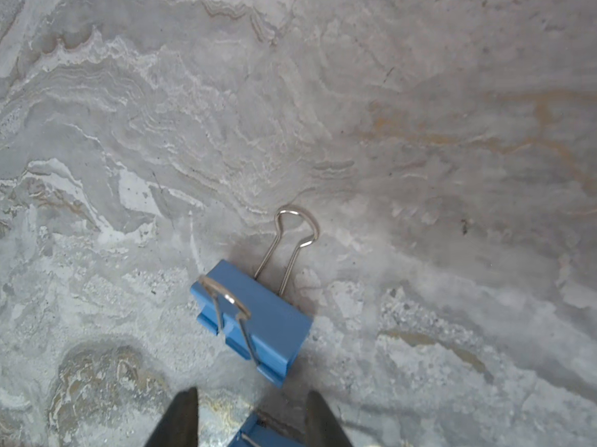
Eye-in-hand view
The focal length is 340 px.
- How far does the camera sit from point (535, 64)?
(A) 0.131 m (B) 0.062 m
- A
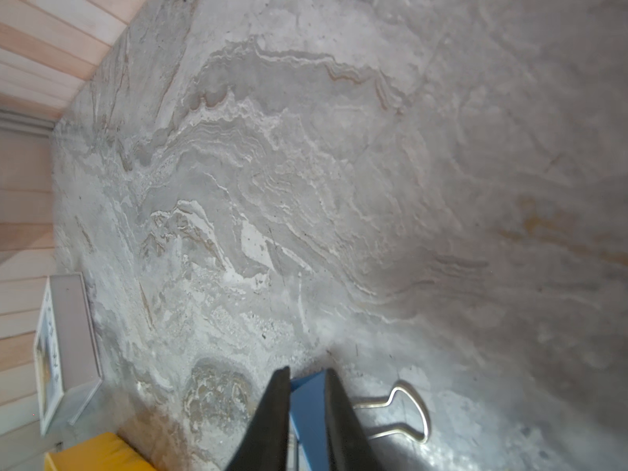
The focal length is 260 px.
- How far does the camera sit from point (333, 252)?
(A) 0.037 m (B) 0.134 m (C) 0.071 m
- B
